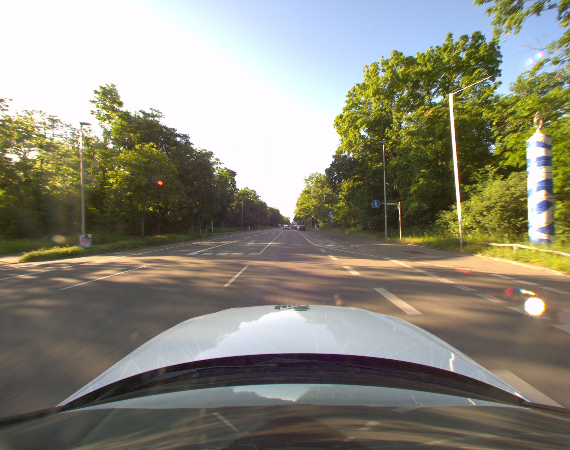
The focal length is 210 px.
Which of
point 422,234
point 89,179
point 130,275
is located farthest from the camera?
point 89,179

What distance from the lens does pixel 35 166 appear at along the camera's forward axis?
27058 mm

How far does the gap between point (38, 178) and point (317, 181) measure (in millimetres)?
55687

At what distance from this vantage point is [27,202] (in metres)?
22.0

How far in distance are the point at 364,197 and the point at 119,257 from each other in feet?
69.4

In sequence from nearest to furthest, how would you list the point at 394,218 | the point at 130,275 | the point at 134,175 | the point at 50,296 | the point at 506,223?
the point at 50,296 < the point at 130,275 < the point at 506,223 < the point at 134,175 < the point at 394,218

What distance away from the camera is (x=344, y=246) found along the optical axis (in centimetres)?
1577

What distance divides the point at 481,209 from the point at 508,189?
58.6 inches

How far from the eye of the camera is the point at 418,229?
54.7 ft

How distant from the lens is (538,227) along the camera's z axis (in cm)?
883

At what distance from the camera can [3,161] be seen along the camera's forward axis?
81.2ft

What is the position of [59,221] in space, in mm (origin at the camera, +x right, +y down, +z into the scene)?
(-25378, -246, 23541)

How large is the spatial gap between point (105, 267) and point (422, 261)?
1270cm

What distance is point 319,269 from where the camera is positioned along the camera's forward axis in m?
7.31

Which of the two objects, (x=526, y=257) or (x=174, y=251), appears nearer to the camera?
(x=526, y=257)

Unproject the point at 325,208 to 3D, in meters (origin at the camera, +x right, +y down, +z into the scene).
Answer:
(8.48, -3.51, 49.33)

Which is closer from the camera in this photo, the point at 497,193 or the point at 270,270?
the point at 270,270

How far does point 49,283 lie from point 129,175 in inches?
545

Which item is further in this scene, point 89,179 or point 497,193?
point 89,179

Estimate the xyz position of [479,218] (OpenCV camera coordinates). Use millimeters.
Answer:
(11133, -300, 12475)

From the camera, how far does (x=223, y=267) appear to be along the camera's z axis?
7.77 m

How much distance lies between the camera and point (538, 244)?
7440 mm

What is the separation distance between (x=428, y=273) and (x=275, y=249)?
8379 millimetres
